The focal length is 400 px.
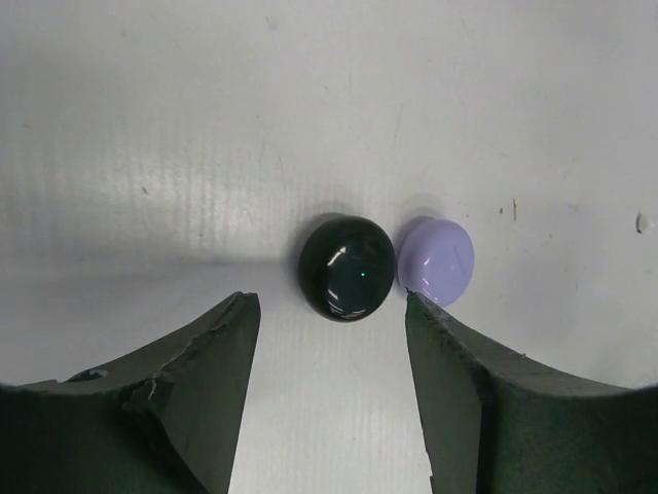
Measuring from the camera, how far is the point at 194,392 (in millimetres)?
86

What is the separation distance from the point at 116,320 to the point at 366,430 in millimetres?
147

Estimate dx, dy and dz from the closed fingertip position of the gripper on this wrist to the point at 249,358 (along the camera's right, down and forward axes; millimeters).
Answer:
(-27, 19, -12)

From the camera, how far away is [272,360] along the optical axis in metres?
0.183

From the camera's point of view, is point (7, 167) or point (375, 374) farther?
point (375, 374)

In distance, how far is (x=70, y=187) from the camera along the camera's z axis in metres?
0.130

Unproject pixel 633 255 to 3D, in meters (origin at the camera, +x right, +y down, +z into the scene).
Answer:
(0.317, 0.005, 0.415)

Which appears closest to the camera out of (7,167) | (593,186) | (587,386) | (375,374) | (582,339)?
(587,386)

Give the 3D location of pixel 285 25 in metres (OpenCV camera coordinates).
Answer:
(-0.018, -0.092, 0.164)

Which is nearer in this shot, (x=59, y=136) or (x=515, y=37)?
(x=59, y=136)

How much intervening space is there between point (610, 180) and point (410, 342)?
1.077ft

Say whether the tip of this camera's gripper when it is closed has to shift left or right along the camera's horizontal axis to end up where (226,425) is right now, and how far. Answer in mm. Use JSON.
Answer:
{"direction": "left", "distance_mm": 28}

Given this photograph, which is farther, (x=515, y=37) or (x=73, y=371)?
(x=515, y=37)

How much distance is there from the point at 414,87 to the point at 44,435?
0.209 meters

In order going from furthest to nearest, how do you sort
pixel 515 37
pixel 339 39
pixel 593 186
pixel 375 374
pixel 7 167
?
pixel 593 186, pixel 515 37, pixel 375 374, pixel 339 39, pixel 7 167

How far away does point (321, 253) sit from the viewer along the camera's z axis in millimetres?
170

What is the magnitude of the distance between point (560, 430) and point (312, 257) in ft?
0.424

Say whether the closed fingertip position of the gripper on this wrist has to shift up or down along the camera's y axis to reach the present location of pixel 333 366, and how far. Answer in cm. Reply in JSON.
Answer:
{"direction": "down", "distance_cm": 4.1}

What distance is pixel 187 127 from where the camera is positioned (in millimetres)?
148

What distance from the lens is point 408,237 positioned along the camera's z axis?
211 millimetres

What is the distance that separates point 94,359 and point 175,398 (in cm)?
8.6

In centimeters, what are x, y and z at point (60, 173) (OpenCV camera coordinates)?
(-8.6, -2.5, 12.8)

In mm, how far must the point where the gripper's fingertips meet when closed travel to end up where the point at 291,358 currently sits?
54

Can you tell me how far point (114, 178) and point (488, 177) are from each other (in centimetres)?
21.2

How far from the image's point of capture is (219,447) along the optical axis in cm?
10.4

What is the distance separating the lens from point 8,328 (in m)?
0.126

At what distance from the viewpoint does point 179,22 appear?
0.464ft
